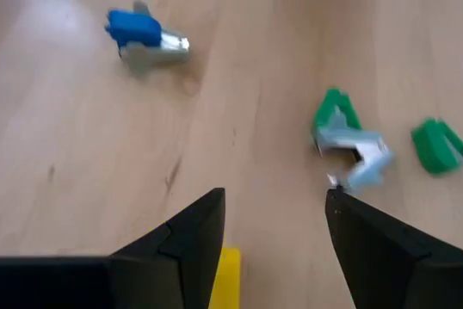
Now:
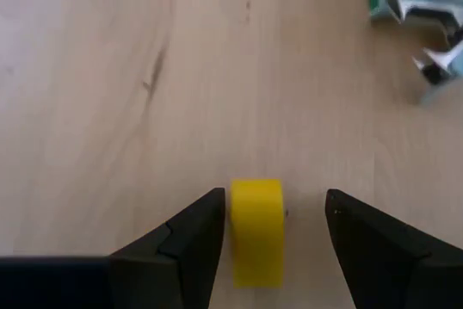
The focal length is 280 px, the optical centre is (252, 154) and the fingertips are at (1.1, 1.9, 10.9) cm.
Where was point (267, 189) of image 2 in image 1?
[231, 252]
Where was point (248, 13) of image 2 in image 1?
[234, 139]
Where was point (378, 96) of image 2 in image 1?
[313, 195]
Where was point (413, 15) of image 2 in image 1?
[333, 149]
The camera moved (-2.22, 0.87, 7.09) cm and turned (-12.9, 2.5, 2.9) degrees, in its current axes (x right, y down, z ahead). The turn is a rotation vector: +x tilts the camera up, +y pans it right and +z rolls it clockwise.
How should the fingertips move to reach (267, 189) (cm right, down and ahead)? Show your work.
Same point in image 1: (231, 252)
Lens distortion: small
Corrected for the turn = (231, 252) rotated by (12.9, -2.5, -2.9) degrees = (223, 187)
Disparity in x = 223 - 267 = -44 px
Pixels from centre = 223 - 252 = -29 px
Depth = (focal length · move right - pixels from centre · move ahead) / disparity = (280 · (-2.22) - (-29) · 7.09) / (-44) = (-621.6 - (-205.61)) / (-44) = -415.99 / (-44) = 9.5 cm
Right of the camera = (x - centre x) · depth / focal length = (267 - 252) · 9.5 / 280 = 0.5 cm
Down from the camera = (y - centre y) · depth / focal length = (189 - 154) · 9.5 / 280 = 1.2 cm
Offset = (right, down, depth) - fingertips = (0.5, 1.2, 9.5) - (1.1, 1.9, 10.9) = (-0.6, -0.7, -1.4) cm
Between the fingers? maybe
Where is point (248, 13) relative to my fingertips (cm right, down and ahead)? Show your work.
Same point in image 1: (234, 139)
Lens distortion: small
Corrected for the turn = (234, 139) rotated by (12.9, -2.5, -2.9) degrees = (218, 75)
Disparity in y = 75 - 13 = 62 px
Pixels from centre = 75 - 154 = -79 px
Depth = (focal length · move down - pixels from centre · move ahead) / disparity = (280 · 0.87 - (-79) · 7.09) / 62 = (243.6 - (-560.11)) / 62 = 803.71 / 62 = 13.0 cm
Right of the camera = (x - centre x) · depth / focal length = (248 - 252) · 13.0 / 280 = -0.2 cm
Down from the camera = (y - centre y) · depth / focal length = (13 - 154) · 13.0 / 280 = -6.5 cm
Offset = (right, down, depth) - fingertips = (-0.2, -6.5, 13.0) - (1.1, 1.9, 10.9) = (-1.3, -8.4, 2.1) cm
Between the fingers? no
